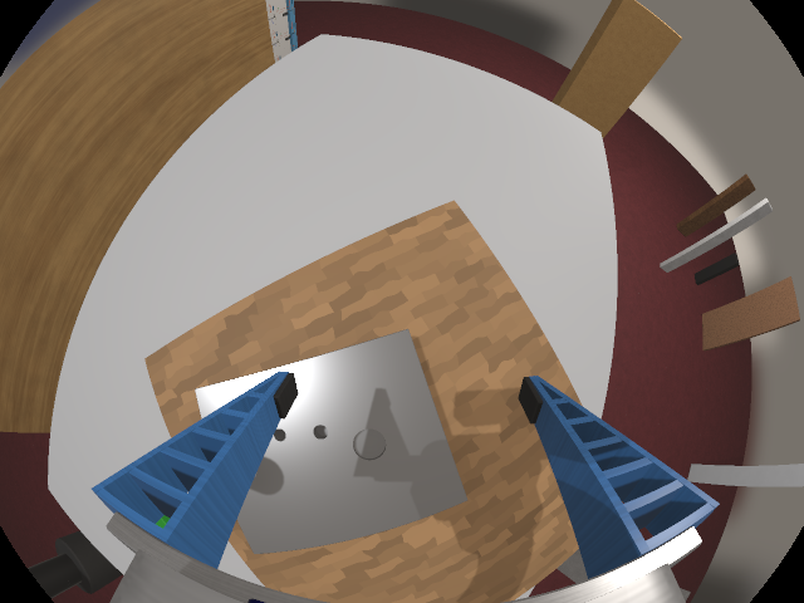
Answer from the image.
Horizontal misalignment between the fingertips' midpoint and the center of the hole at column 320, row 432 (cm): 5.7
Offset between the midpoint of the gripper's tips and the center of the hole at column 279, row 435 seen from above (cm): 8.6
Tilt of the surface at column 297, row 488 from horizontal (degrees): 0
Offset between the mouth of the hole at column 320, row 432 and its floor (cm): 1.5
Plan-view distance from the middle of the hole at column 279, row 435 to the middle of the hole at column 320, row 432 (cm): 3.0
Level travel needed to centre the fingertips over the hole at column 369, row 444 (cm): 4.2
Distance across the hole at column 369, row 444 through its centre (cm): 2.3
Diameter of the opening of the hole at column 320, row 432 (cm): 1.1
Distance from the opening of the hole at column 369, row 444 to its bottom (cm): 0.5
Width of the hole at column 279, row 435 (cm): 0.9
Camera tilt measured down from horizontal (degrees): 71
